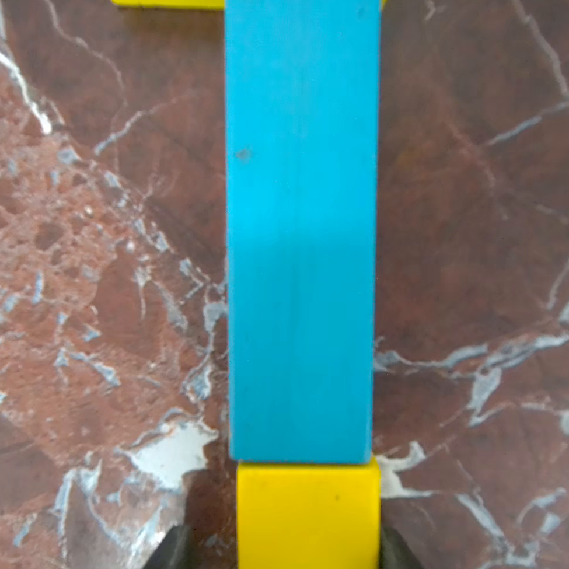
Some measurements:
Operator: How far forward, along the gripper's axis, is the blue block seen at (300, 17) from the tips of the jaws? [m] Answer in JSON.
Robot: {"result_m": 0.027}
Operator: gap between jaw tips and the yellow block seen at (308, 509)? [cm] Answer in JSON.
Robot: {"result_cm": 2.0}
